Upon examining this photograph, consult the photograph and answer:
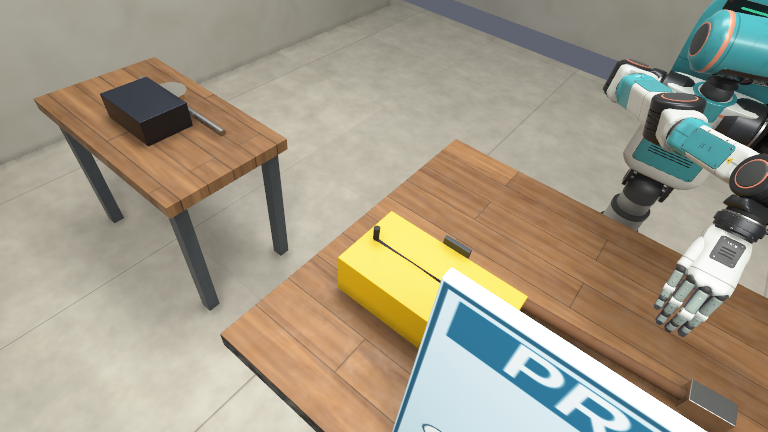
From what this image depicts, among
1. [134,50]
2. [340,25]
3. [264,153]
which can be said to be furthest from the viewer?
[340,25]

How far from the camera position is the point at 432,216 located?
125.3 cm

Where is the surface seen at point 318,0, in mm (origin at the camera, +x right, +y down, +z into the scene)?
(-535, -1760, 3521)

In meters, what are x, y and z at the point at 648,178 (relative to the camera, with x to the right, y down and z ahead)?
(0.826, -0.117, 1.347)

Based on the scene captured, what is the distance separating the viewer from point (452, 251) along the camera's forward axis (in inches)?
39.87

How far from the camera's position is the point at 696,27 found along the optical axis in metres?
1.091

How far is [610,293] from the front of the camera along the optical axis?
1.121 meters

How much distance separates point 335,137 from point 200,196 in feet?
4.695

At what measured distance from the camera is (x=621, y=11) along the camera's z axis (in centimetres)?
368.4

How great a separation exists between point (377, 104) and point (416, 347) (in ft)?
7.724

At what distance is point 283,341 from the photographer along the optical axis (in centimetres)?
94.8

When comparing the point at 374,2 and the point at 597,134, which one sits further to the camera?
the point at 374,2

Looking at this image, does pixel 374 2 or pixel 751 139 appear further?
pixel 374 2

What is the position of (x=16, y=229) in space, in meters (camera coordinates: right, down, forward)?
(-1.734, 0.064, 2.035)

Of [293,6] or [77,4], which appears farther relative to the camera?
[293,6]

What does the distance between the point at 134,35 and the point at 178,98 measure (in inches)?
53.38

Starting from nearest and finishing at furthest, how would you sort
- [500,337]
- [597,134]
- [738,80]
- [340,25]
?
[500,337]
[738,80]
[597,134]
[340,25]

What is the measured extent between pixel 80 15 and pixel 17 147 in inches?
31.06

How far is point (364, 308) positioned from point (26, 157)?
94.68 inches

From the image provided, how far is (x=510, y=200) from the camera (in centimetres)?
133.1

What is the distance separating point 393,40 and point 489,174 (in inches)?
108.76

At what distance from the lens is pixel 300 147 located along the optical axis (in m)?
2.646

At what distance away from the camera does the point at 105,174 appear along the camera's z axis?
2.336 metres
